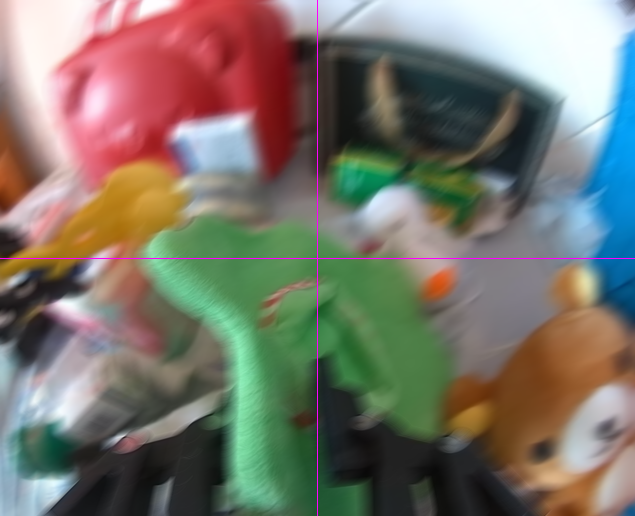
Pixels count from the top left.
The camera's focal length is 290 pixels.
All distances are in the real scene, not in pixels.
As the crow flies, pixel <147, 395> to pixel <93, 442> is 5.0 cm.
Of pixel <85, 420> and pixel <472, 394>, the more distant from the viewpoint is pixel <472, 394>.
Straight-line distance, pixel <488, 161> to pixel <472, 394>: 25.4 cm.
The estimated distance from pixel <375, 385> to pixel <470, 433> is 7.3 cm.
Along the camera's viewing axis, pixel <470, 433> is 13.8 cm out.
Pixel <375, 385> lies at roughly 15.1 cm from the camera.
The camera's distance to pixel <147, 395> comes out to 13.8 cm.
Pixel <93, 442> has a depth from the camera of 10.7 cm.
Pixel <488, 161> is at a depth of 27.8 cm.
